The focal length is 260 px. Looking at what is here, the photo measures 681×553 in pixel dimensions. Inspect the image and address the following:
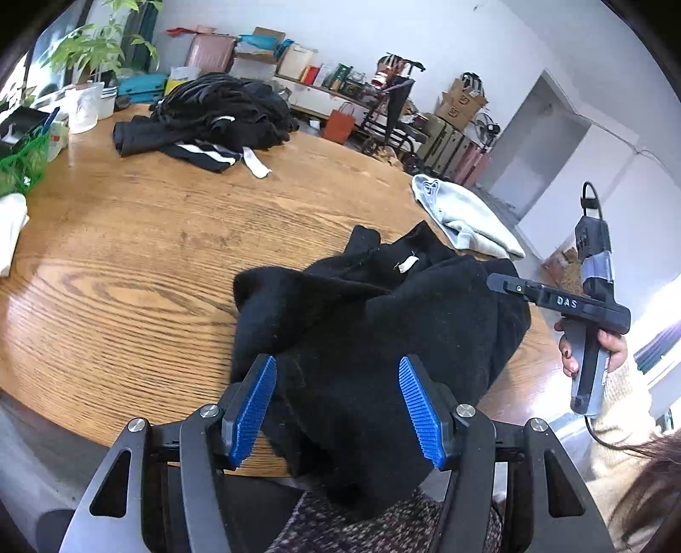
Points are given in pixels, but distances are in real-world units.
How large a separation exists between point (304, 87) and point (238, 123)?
81.07 inches

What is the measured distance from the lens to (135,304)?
0.161m

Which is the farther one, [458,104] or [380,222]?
[458,104]

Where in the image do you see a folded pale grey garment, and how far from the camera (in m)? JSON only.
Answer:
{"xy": [468, 221], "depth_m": 0.507}

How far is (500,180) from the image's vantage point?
3300 mm

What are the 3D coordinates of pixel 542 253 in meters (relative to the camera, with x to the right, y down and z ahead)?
(2.925, -0.554, 2.868)

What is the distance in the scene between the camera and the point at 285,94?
161.9cm

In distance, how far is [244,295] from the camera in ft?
0.570

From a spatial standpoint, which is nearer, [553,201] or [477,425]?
[477,425]

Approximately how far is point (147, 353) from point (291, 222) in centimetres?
21.9

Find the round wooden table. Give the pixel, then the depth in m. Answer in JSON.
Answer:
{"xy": [149, 255], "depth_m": 0.192}

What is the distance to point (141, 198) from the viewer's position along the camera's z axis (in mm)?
227

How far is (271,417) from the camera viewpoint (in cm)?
14.7

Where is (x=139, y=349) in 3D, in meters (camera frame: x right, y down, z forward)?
(-0.139, 0.040, 0.144)

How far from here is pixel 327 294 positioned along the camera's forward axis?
185 millimetres

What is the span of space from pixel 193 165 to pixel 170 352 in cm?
28.6

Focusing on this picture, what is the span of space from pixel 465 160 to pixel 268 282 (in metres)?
3.060

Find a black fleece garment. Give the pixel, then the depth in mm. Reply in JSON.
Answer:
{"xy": [383, 332], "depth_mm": 201}

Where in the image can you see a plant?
(98,43)

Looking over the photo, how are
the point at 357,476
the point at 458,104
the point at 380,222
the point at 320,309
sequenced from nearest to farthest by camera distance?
the point at 357,476
the point at 320,309
the point at 380,222
the point at 458,104

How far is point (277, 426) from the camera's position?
0.144 metres
